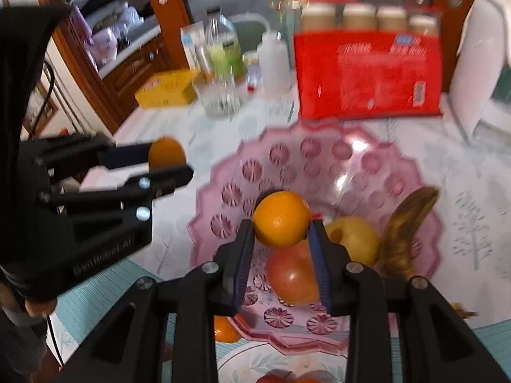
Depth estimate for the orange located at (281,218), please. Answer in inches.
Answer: Looks like 4.5 inches.
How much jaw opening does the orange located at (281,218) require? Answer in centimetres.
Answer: Roughly 3.2 centimetres.
